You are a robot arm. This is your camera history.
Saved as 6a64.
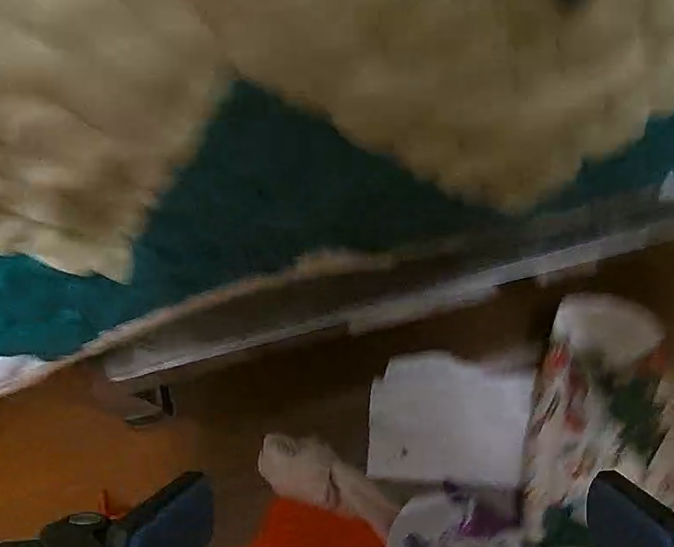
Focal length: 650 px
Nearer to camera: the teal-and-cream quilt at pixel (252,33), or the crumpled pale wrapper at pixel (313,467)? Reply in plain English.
The teal-and-cream quilt is closer to the camera.
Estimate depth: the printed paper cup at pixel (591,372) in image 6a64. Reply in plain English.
38.6 centimeters.
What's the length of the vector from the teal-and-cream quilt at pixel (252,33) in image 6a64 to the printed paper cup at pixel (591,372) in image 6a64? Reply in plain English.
Around 34.0 centimeters, point to point.
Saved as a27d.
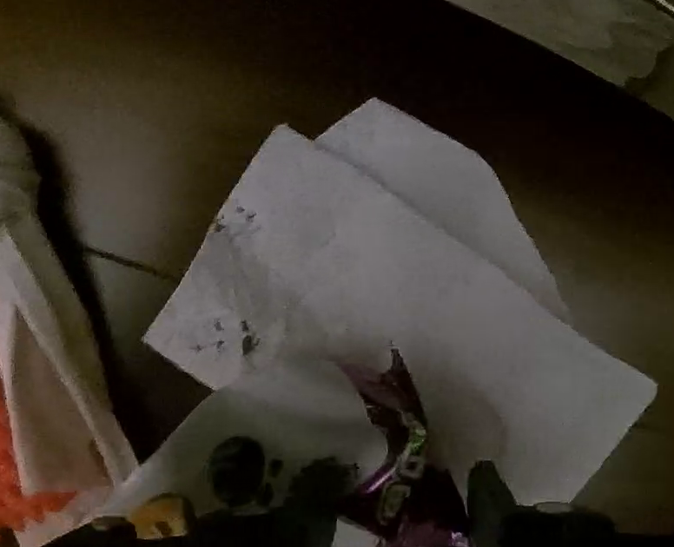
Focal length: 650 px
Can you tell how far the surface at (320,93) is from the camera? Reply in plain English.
15.5 centimeters from the camera.
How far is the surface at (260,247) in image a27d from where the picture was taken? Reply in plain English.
Looks like 15.7 centimeters.
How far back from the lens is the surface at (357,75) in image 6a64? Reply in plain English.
Roughly 13.2 centimeters.
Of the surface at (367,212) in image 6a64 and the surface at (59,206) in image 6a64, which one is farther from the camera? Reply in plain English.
The surface at (367,212) in image 6a64 is further away.
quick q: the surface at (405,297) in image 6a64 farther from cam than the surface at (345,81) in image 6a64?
Yes.
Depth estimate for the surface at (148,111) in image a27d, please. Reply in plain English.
15.1 centimeters, roughly.
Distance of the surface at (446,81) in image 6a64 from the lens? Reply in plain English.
I'd estimate 13.9 centimeters.
